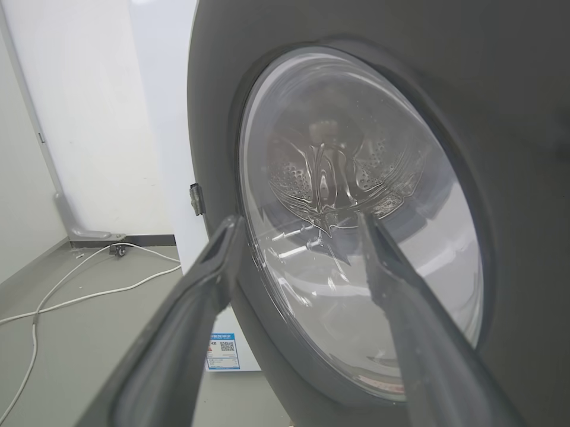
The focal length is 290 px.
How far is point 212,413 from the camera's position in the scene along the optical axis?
0.61m

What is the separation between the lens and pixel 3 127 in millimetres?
915

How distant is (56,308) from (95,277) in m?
0.16

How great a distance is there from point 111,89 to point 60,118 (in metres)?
0.23

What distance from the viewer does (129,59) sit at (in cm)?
91.2

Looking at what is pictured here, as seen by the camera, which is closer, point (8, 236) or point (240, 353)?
point (240, 353)

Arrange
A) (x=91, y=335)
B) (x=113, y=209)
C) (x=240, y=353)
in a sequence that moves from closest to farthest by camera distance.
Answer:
(x=240, y=353) < (x=91, y=335) < (x=113, y=209)

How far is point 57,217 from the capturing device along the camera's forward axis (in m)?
1.15

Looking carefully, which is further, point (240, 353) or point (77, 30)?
point (77, 30)

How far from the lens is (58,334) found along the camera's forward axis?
2.781ft

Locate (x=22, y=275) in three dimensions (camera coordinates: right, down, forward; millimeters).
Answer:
(-881, 209, 1009)

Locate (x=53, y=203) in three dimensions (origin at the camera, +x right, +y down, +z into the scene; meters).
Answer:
(-0.870, -0.039, 1.130)

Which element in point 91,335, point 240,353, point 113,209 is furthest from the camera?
point 113,209

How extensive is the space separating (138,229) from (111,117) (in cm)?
44.2

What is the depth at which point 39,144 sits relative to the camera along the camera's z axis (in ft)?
3.46

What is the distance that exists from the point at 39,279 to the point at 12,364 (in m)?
0.40

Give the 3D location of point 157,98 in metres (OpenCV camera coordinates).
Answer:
(-0.180, -0.163, 0.417)

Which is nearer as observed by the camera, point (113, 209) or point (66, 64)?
point (66, 64)

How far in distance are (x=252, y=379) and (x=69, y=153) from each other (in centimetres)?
100.7

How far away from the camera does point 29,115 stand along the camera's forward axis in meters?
1.00

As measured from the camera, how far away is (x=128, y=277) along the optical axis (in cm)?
107.4

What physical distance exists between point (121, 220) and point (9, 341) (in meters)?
0.51

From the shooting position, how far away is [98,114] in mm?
1006
